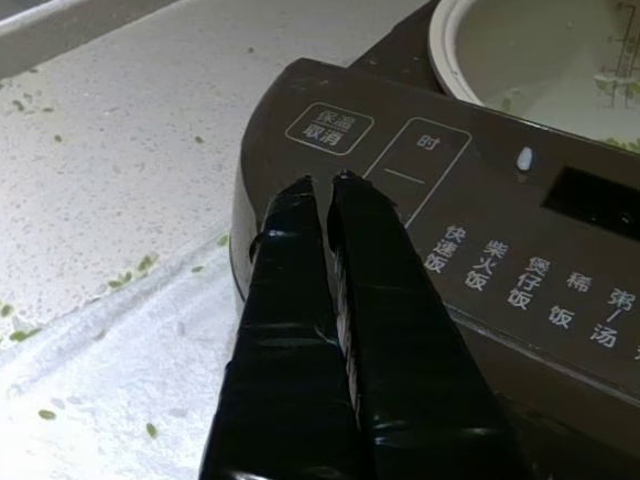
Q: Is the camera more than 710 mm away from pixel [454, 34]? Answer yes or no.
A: no
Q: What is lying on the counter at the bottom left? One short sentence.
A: It is a white cloth or sheet with small green bits on it.
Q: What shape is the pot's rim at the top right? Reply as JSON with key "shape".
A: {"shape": "round"}
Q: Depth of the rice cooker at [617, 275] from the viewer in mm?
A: around 164 mm
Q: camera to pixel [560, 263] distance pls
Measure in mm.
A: around 167 mm
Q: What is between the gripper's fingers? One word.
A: Nothing
